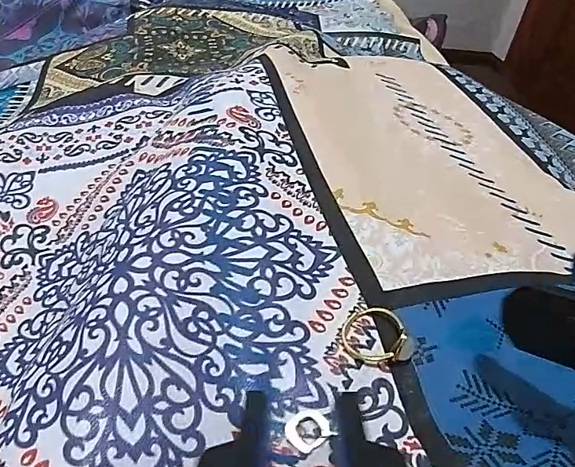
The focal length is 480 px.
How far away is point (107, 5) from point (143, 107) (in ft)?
1.241

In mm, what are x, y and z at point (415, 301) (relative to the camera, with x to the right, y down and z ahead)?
(40, 21, 147)

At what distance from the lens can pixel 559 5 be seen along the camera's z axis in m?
1.577

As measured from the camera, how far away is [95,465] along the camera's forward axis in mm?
98

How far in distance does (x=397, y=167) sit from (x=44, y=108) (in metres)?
0.206

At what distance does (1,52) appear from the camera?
1.441ft

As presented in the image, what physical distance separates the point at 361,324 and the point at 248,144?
0.307 ft

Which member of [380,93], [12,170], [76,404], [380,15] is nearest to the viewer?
[76,404]

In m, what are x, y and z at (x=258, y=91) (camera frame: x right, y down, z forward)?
(-0.015, -0.071, 0.235)

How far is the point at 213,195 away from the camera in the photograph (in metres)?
0.168

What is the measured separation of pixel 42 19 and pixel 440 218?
0.522m

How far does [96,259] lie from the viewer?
6.20 inches

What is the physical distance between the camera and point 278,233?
6.35 inches

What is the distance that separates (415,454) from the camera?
4.24 inches

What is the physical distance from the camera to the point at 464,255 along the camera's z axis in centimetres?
16.7

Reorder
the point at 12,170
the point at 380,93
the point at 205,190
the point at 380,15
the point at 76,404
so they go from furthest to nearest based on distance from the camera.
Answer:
the point at 380,15 → the point at 380,93 → the point at 12,170 → the point at 205,190 → the point at 76,404

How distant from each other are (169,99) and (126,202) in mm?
105

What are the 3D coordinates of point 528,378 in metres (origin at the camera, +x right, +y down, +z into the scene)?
(0.072, 0.042, 0.126)

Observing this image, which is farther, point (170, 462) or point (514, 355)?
point (514, 355)

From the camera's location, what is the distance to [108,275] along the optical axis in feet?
0.464

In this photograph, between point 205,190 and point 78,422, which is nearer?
point 78,422

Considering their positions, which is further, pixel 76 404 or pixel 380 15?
pixel 380 15

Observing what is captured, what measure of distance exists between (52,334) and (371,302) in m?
0.098
